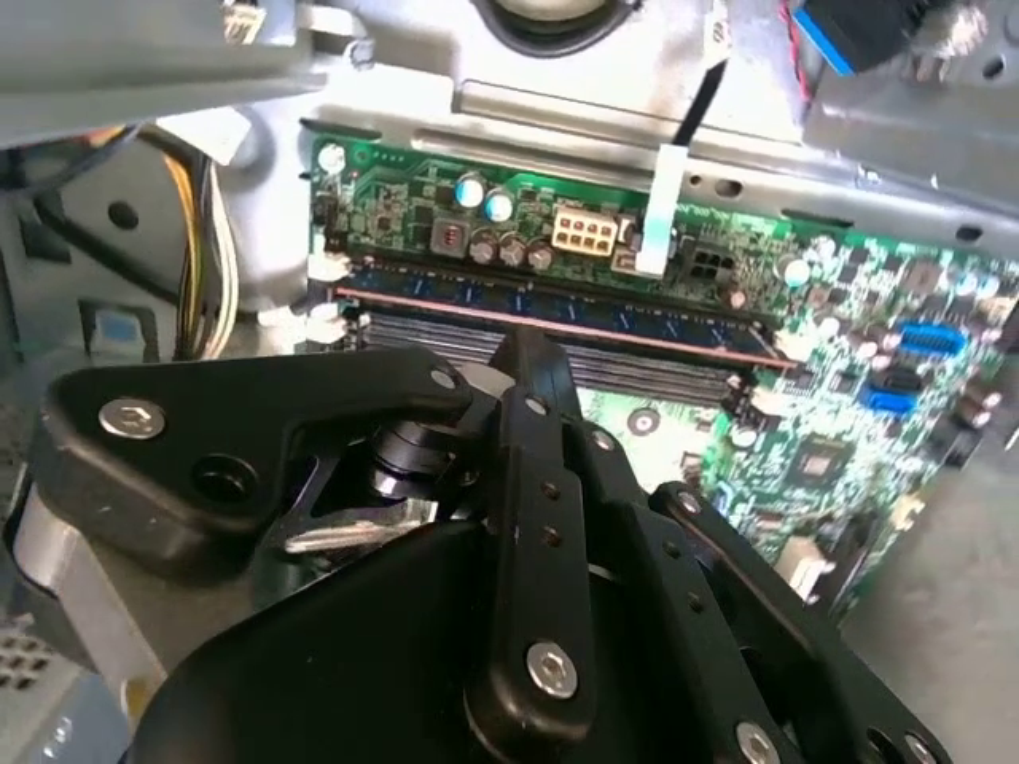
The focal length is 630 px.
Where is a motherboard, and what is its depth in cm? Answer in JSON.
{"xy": [801, 370], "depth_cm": 20.3}
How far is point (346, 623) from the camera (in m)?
0.07
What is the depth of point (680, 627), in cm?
7.5
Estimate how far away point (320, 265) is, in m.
0.19
